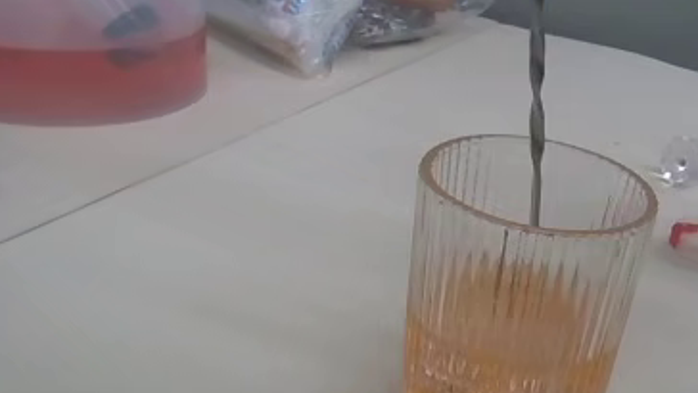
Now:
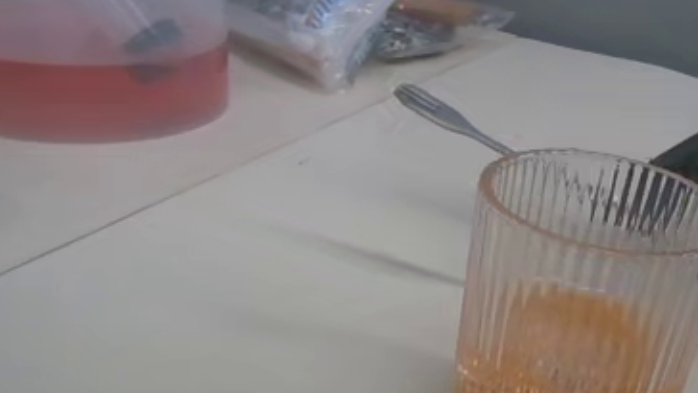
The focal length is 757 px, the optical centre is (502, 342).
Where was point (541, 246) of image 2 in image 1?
[478, 226]
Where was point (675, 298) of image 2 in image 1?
[604, 274]
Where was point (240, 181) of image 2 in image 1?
[217, 163]
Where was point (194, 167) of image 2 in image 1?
[172, 150]
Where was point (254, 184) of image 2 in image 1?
[230, 167]
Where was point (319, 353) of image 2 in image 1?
[285, 328]
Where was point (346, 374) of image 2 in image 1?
[310, 348]
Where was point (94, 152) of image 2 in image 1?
[75, 134]
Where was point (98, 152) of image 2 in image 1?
[78, 134]
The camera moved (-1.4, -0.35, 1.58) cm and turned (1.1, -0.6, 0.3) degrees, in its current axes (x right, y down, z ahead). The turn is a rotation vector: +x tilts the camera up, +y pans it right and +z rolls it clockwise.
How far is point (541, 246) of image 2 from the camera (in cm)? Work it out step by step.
In image 1: (478, 226)
Lens distortion: small
Corrected for the turn = (478, 226) rotated by (-1.1, 0.6, -0.3) degrees = (485, 241)
Disparity in x = 485 - 541 = -56 px
Pixels from centre = 485 - 502 = -17 px
Depth = (focal length * move right - pixels from centre * move ahead) / disparity = (757 * (-1.4) - (-17) * 1.58) / (-56) = (-1059.8 - (-26.86)) / (-56) = -1032.94 / (-56) = 18.4 cm
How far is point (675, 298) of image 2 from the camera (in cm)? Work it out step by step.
In image 1: (604, 274)
Lens distortion: small
Corrected for the turn = (604, 274) rotated by (-1.1, 0.6, -0.3) degrees = (612, 288)
Disparity in x = 612 - 675 = -63 px
Pixels from centre = 612 - 502 = 110 px
Depth = (focal length * move right - pixels from centre * move ahead) / disparity = (757 * (-1.4) - 110 * 1.58) / (-63) = (-1059.8 - 173.8) / (-63) = -1233.6 / (-63) = 19.6 cm
